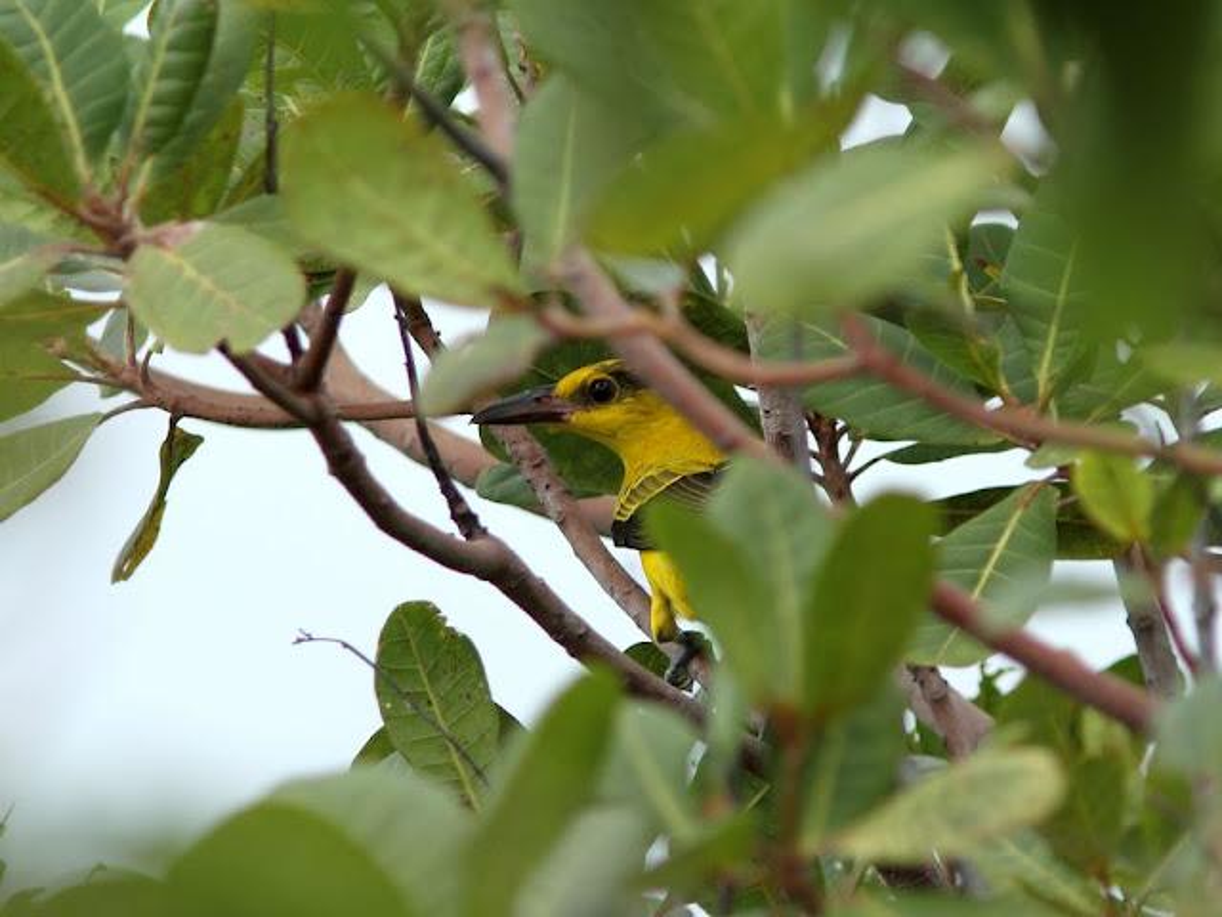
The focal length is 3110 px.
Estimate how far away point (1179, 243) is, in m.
0.68
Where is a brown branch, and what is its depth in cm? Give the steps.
Pixel: (461, 551)
Edge pixels: (224, 352), (701, 723)
Size in pixels = √((701 − 224)² + (723 − 352)²) = 604 px
Physical size ≈ 21.3 cm
Depth = focal length × physical size ÷ size in pixels = 3110 × 21.3 ÷ 604 = 109.7 cm
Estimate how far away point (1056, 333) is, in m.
1.04
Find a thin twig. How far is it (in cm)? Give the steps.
Pixel: (428, 444)
Edge pixels: (396, 298), (468, 539)
Size in pixels = √((468 − 396)² + (539 − 298)²) = 252 px
Physical size ≈ 9.4 cm
Depth = focal length × physical size ÷ size in pixels = 3110 × 9.4 ÷ 252 = 116.0 cm
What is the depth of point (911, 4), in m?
0.72
